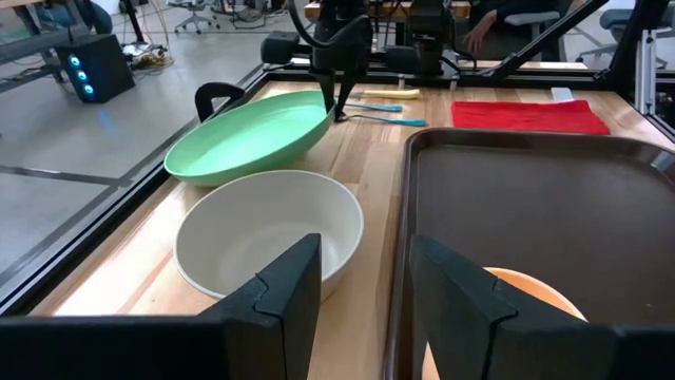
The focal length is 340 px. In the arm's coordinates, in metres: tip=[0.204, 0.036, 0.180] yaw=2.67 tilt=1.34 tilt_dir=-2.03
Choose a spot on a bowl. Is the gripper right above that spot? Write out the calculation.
Bowl: pixel (280, 205)
Where the gripper would land: below the picture
Offset right in the picture ~ -0.086 m
Offset up in the picture ~ 0.237 m
Picture right, in the arm's axes = (cos(yaw), sin(yaw)) = (cos(2.67), sin(2.67)) = (-0.891, 0.454)
Picture up, in the arm's axes = (-sin(yaw), cos(yaw)) = (-0.454, -0.891)
Move = offset right * picture right + offset up * picture up = -0.086 * (-0.891, 0.454) + 0.237 * (-0.454, -0.891) = (-0.031, -0.250) m
Goal = tip + move = (0.204, 0.036) + (-0.031, -0.250) = (0.173, -0.214) m
Distance to move = sqrt((-0.031)**2 + (-0.250)**2) = 0.252 m
Lined up (within 0.02 m)? 0.252 >= 0.02, so no
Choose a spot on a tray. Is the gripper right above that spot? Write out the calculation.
Tray: pixel (550, 205)
Where the gripper would land: below the picture
Offset right in the picture ~ 0.236 m
Offset up in the picture ~ 0.254 m
Picture right, in the arm's axes = (cos(yaw), sin(yaw)) = (cos(2.67), sin(2.67)) = (-0.891, 0.454)
Picture up, in the arm's axes = (-sin(yaw), cos(yaw)) = (-0.454, -0.891)
Move = offset right * picture right + offset up * picture up = 0.236 * (-0.891, 0.454) + 0.254 * (-0.454, -0.891) = (-0.326, -0.119) m
Goal = tip + move = (0.204, 0.036) + (-0.326, -0.119) = (-0.122, -0.083) m
Distance to move = sqrt((-0.326)**2 + (-0.119)**2) = 0.347 m
Lined up (within 0.02 m)? 0.347 >= 0.02, so no
